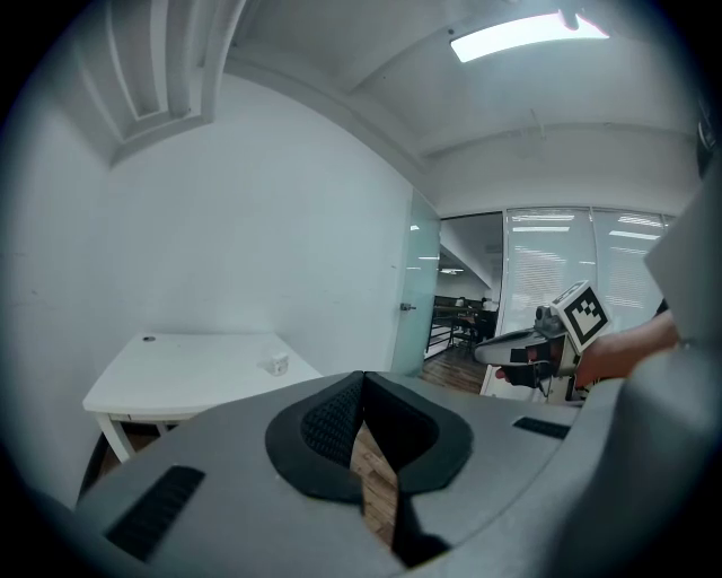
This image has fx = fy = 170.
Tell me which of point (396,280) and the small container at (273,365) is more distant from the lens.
point (396,280)
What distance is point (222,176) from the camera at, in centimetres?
72.5 cm
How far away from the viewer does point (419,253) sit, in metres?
2.061 m
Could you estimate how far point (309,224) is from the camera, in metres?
1.151 m
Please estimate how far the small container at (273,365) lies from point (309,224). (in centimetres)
95.4 cm
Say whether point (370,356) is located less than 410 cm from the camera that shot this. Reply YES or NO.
YES
